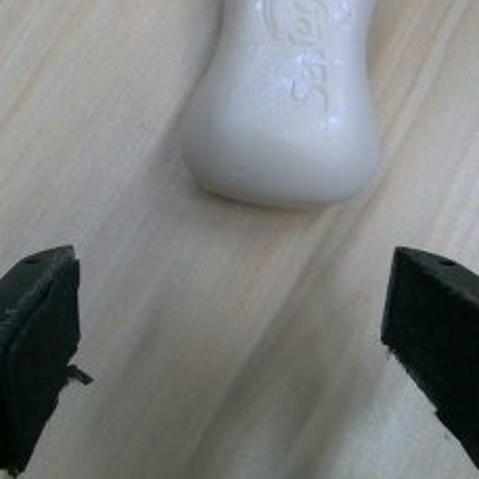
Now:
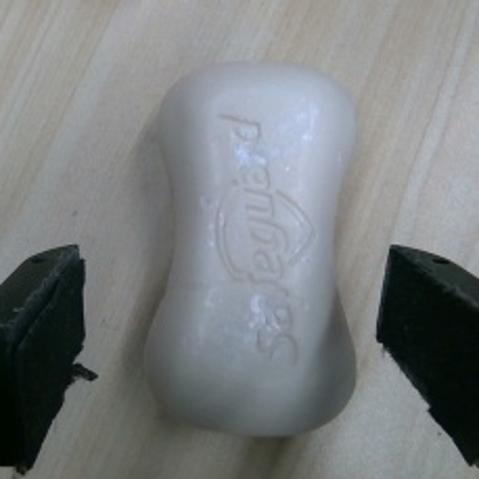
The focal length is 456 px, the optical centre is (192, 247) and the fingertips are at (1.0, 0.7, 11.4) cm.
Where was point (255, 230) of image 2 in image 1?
[299, 3]
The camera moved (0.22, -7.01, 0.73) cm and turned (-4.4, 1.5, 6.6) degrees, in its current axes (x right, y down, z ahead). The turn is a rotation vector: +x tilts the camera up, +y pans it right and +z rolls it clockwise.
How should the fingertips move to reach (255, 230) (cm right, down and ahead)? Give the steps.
Match in image 1: (299, 3)
Lens distortion: small
Corrected for the turn = (299, 3) rotated by (4.4, -1.5, -6.6) degrees = (259, -53)
Disparity in y = -53 − 230 = -283 px
Pixels from centre = -53 − 247 = -300 px
Depth = (focal length × move down − pixels from centre × move ahead) ÷ disparity = (456 × (-7.01) − (-300) × 0.73) ÷ (-283) = (-3196.56 − (-219)) ÷ (-283) = -2977.56 ÷ (-283) = 10.5 cm
Right of the camera = (x − centre x) × depth ÷ focal length = (255 − 192) × 10.5 ÷ 456 = 1.5 cm
Down from the camera = (y − centre y) × depth ÷ focal length = (230 − 247) × 10.5 ÷ 456 = -0.4 cm
Offset = (right, down, depth) − fingertips = (1.5, -0.4, 10.5) − (1.0, 0.7, 11.4) = (0.5, -1.1, -0.9) cm
Between the fingers? maybe
